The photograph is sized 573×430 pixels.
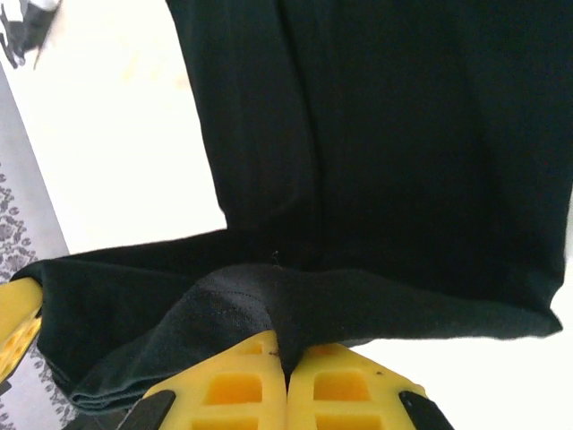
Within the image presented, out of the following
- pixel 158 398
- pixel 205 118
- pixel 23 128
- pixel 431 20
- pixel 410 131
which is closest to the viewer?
pixel 158 398

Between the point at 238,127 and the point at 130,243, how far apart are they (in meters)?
0.284

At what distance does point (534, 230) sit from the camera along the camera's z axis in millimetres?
172

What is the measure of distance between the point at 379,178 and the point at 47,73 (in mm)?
459

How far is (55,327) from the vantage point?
18.7 cm

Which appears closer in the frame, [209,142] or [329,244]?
[329,244]

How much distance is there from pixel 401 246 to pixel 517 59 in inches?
4.43

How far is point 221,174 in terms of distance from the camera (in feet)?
0.981

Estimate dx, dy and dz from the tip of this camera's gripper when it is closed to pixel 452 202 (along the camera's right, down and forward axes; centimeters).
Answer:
(9.1, -4.4, 10.0)

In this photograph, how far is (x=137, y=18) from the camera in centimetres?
30.7

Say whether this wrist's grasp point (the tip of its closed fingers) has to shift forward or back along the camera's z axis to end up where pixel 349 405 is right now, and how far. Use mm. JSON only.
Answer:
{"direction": "back", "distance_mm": 34}

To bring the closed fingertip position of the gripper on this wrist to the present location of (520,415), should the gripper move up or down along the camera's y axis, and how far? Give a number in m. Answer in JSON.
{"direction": "down", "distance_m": 0.089}

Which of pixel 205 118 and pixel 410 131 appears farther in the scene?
pixel 205 118

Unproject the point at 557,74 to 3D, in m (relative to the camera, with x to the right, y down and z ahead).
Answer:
(0.116, -0.062, 0.150)

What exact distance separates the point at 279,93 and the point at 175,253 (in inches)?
5.05

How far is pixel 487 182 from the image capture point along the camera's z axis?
0.591 feet

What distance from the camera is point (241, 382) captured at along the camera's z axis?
0.234 ft

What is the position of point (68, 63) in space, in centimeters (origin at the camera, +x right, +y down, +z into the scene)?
(-25.3, -18.1, 40.4)

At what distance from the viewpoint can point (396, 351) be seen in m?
0.262

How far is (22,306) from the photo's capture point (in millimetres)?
185

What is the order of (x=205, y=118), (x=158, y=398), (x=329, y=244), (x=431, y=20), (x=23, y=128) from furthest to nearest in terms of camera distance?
(x=23, y=128), (x=205, y=118), (x=329, y=244), (x=431, y=20), (x=158, y=398)

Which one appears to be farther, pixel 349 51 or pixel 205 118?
pixel 205 118

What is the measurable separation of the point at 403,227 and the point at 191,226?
0.230 meters

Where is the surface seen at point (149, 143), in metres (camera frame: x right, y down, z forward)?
(-0.142, -0.078, 0.363)

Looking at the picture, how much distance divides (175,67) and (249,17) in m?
0.101

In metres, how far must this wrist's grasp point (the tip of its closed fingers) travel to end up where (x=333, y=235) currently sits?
0.159

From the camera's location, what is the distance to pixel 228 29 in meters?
0.241
